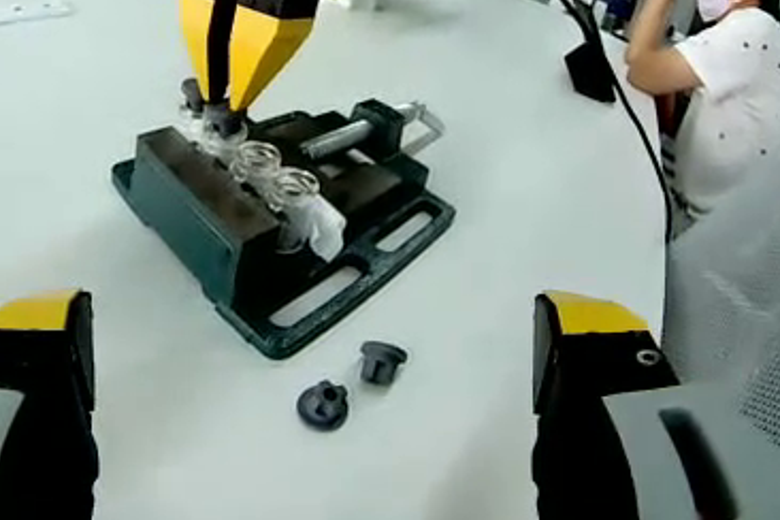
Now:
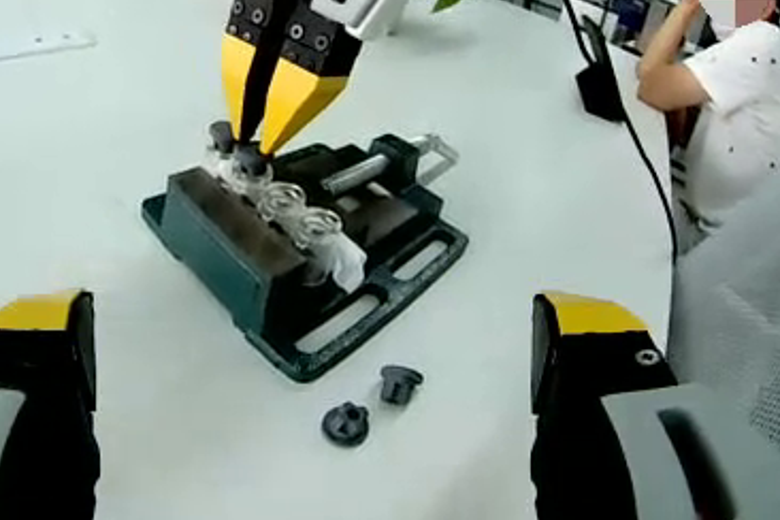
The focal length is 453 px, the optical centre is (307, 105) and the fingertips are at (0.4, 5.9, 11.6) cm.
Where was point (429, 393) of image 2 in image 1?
[414, 374]
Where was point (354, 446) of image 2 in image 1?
[333, 429]
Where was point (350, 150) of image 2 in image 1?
[331, 116]
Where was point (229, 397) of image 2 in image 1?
[202, 373]
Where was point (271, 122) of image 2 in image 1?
[237, 73]
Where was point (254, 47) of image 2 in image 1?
out of view
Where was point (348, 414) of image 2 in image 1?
[325, 394]
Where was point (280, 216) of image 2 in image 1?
[253, 177]
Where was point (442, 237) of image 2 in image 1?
[427, 208]
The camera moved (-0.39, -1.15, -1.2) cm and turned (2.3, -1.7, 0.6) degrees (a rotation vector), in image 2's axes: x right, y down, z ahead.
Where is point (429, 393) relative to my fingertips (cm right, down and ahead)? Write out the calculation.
In image 1: (414, 374)
Lens distortion: too large to triangulate
Estimated depth: about 16.4 cm
Right of the camera: about 5.4 cm
Down from the camera: about 12.7 cm
From the fingertips = (right, down, depth) - fingertips = (5.4, 12.7, 16.4) - (0.4, 5.9, 11.6) = (5.0, 6.8, 4.8) cm
Between the fingers? no
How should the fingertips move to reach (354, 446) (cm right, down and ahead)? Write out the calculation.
In image 1: (333, 429)
Lens distortion: too large to triangulate
Estimated depth: about 13.8 cm
Right of the camera: about 1.8 cm
Down from the camera: about 13.3 cm
From the fingertips = (right, down, depth) - fingertips = (1.8, 13.3, 13.8) - (0.4, 5.9, 11.6) = (1.4, 7.4, 2.2) cm
Between the fingers? no
